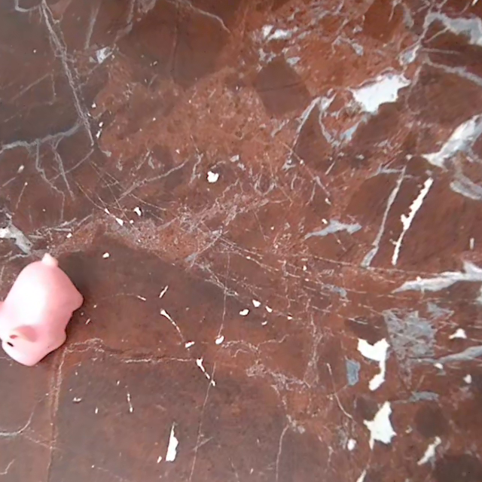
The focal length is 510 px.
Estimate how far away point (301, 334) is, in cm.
19.4
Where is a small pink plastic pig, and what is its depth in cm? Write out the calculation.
Pixel: (38, 305)
Edges: (13, 282), (60, 345)
Size in the image = √((60 − 13)² + (345 − 282)²) = 79 px
Real size ≈ 3.5 cm
Distance = focal length × real size ÷ size in the image = 510 × 3.5 ÷ 79 = 22.6 cm
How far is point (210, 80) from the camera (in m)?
0.254
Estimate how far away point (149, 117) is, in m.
0.267
